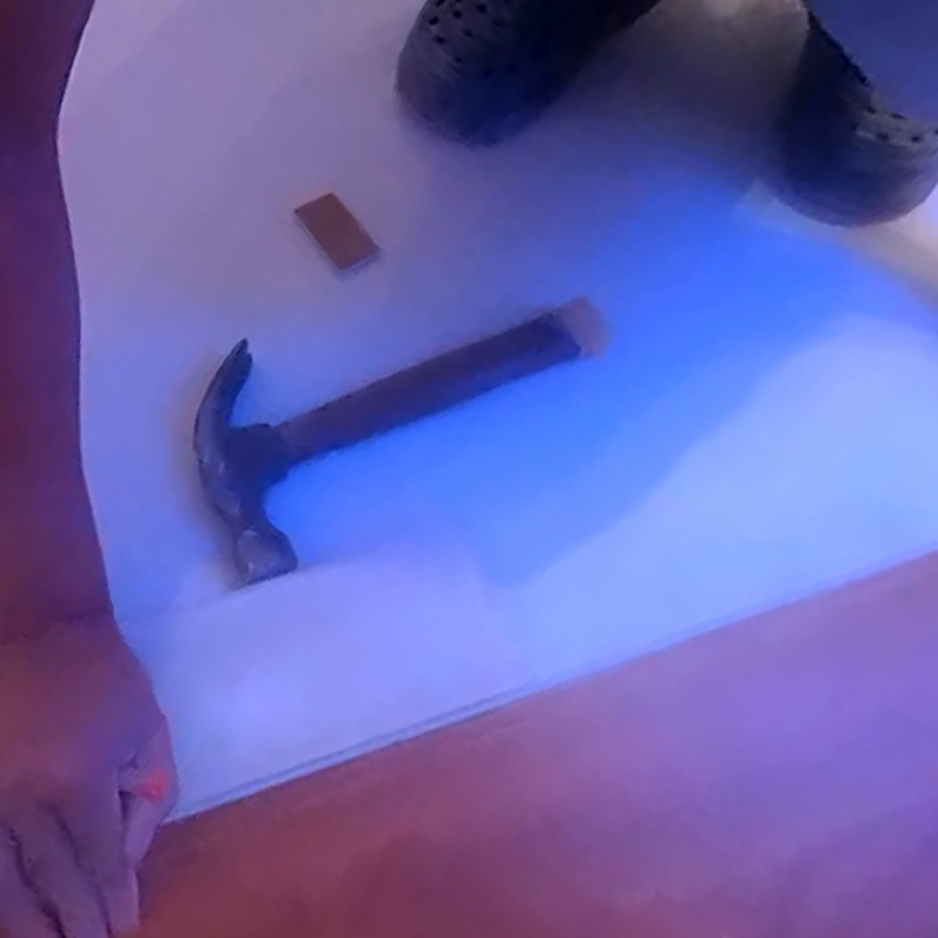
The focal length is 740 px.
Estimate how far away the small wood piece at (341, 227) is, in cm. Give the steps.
Edges: (312, 199), (362, 266)
Physical size ≈ 6.4 cm
Apparent size = sqrt((362 - 312)^2 + (266 - 199)^2) = 84 px
Distance = focal length * physical size / apparent size = 740 * 6.4 / 84 = 56.4 cm
